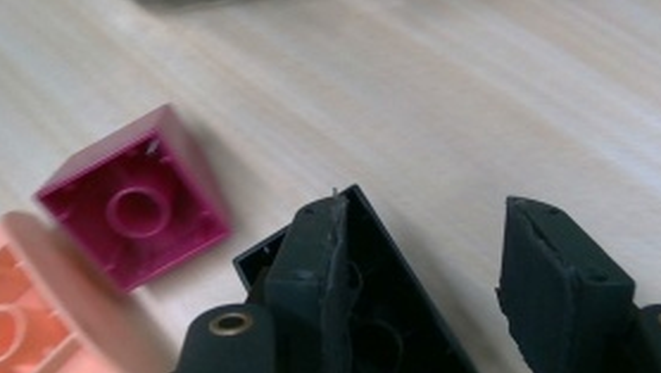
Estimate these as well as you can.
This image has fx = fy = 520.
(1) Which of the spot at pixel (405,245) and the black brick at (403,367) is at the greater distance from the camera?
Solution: spot at pixel (405,245)
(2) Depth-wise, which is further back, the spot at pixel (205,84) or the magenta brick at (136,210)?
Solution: spot at pixel (205,84)
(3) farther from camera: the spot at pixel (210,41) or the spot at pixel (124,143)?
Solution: spot at pixel (210,41)
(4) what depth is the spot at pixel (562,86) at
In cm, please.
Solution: 13.5
